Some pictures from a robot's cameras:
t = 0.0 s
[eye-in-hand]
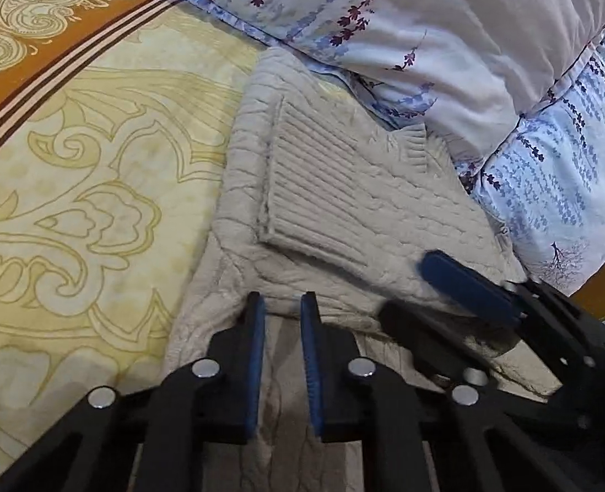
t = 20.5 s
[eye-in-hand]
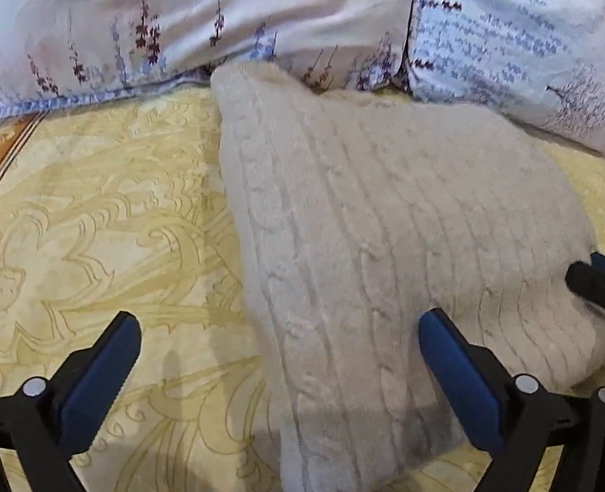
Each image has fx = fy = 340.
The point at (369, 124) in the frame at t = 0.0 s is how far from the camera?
~23.5 cm
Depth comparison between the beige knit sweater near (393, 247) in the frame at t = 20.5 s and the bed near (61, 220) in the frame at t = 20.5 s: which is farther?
the bed
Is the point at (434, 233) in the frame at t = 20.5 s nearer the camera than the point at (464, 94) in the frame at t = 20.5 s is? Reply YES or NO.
YES
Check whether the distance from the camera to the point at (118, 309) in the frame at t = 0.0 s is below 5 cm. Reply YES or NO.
NO
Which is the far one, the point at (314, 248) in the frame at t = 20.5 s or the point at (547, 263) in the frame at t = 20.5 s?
the point at (547, 263) in the frame at t = 20.5 s
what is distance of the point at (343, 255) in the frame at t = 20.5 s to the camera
~10.6 cm
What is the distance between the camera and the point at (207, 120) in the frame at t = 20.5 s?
~23.0 cm
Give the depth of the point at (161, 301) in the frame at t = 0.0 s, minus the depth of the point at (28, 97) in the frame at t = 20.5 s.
-9.7 cm
